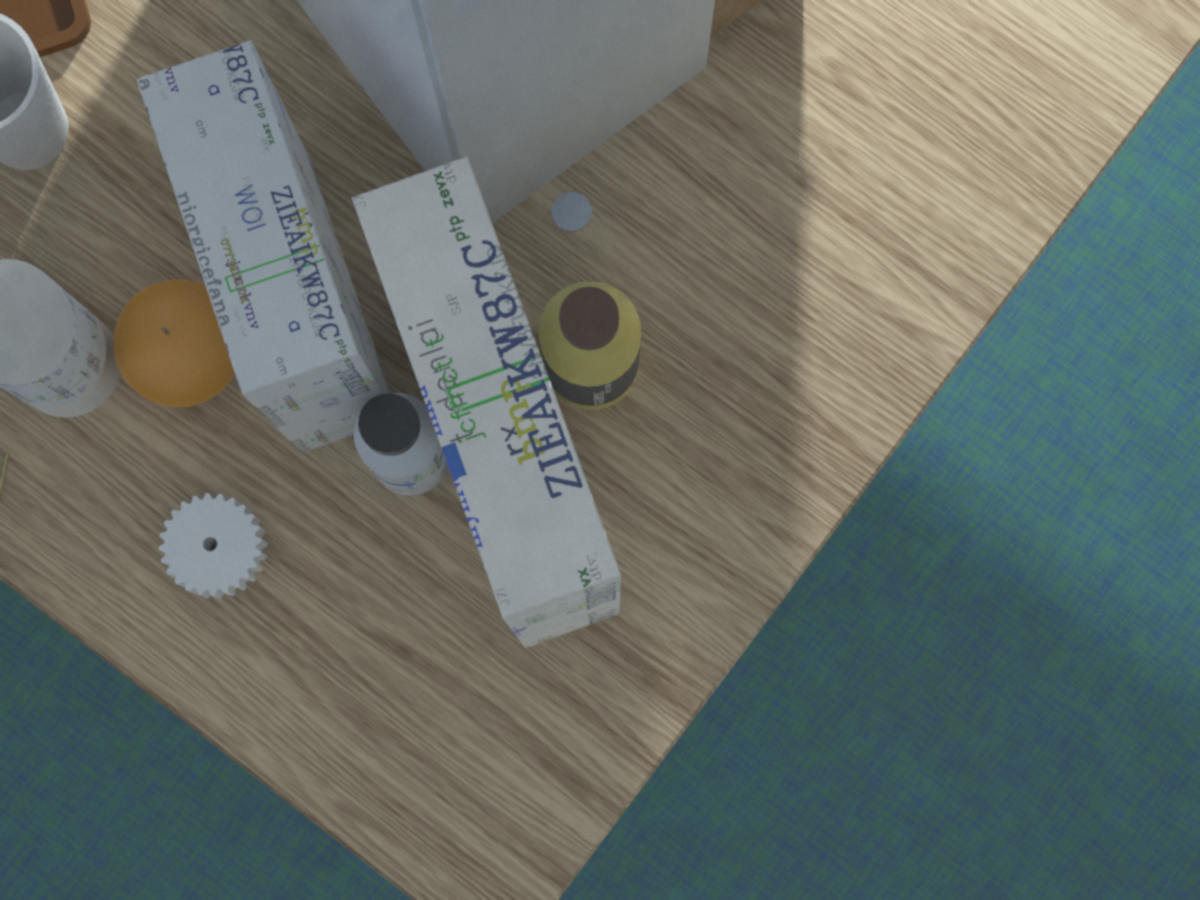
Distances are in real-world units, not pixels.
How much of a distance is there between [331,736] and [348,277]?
250 millimetres

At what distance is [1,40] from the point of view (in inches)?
49.58

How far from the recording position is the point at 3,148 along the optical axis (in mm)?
1263

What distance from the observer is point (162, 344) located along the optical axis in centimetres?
125.4

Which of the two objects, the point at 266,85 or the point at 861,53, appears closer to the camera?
the point at 266,85

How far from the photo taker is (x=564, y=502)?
3.382ft

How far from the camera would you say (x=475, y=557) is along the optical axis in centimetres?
130.2

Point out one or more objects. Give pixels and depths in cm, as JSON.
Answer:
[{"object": "bottle", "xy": [590, 344], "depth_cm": 117.6}]

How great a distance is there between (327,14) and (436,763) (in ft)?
1.328

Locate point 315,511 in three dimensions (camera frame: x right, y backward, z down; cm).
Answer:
(-15.7, -130.6, 3.4)

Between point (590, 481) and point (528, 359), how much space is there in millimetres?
275

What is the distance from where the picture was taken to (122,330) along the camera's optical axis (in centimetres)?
126.5

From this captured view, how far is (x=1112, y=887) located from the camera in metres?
1.906

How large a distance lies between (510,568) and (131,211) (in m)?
0.418

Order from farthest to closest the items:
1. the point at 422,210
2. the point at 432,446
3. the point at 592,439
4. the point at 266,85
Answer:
the point at 592,439 → the point at 432,446 → the point at 266,85 → the point at 422,210

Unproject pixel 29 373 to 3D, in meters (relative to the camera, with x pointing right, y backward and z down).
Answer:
(-0.284, -1.181, -0.038)

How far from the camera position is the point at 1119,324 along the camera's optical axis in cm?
196.6
